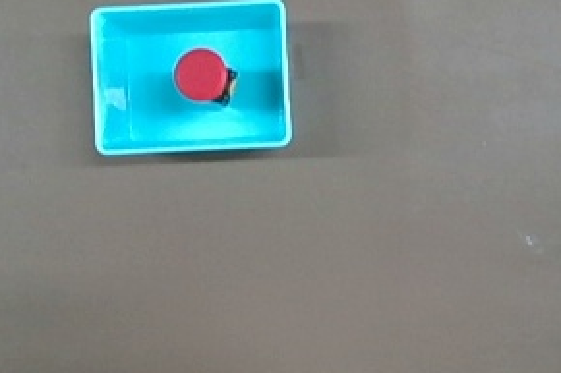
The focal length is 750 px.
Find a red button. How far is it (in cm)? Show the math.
Pixel: (202, 74)
Edge pixels: (175, 75), (229, 75)
Size in pixels = 229 - 175 = 54 px
True size ≈ 3.9 cm
Distance from the camera = focal length × true size / size in pixels = 750 × 3.9 / 54 = 54.2 cm
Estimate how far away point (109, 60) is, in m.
0.574
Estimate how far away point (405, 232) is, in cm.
61.3
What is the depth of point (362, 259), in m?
0.613
